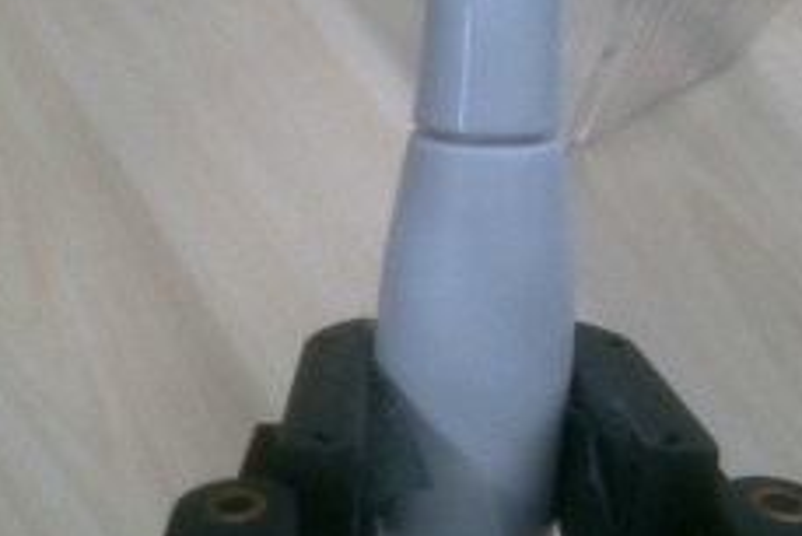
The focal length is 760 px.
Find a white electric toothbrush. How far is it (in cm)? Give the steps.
Pixel: (478, 268)
Opposite edges: (380, 328), (572, 330)
Apparent span = √((572 − 380)² + (330 − 328)²) = 192 px
Physical span ≈ 2.2 cm
Distance = focal length × physical span ÷ apparent span = 760 × 2.2 ÷ 192 = 8.7 cm
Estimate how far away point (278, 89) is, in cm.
25.0
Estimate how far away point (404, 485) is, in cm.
8.6
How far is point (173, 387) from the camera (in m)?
0.222
